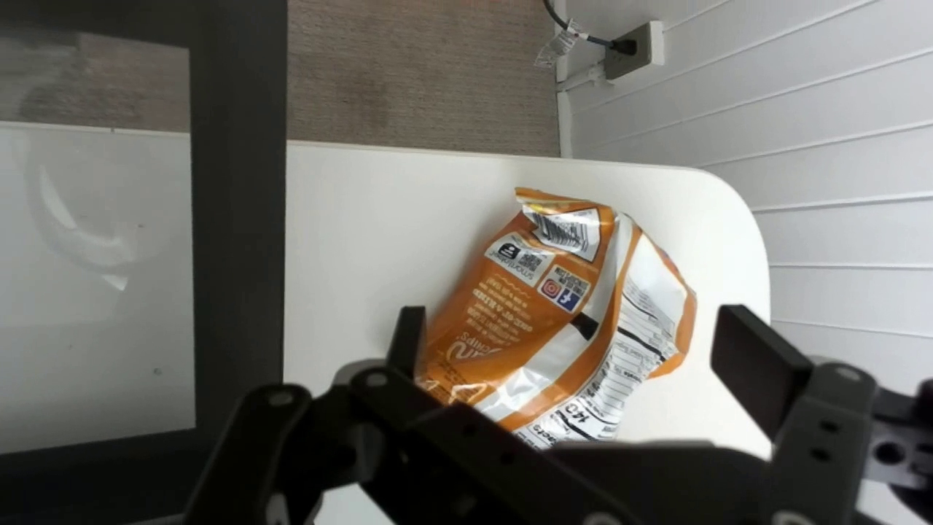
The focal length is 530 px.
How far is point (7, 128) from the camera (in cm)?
18.2
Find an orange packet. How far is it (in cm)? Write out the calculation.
Position in the image: (503, 300)
Opposite edges: (469, 265), (645, 381)
Apparent span = √((645 - 469)² + (381 - 265)²) = 211 px
Physical span ≈ 9.9 cm
Depth = focal length · physical span / apparent span = 530 · 9.9 / 211 = 24.9 cm
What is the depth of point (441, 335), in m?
0.250
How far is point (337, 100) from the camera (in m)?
1.002
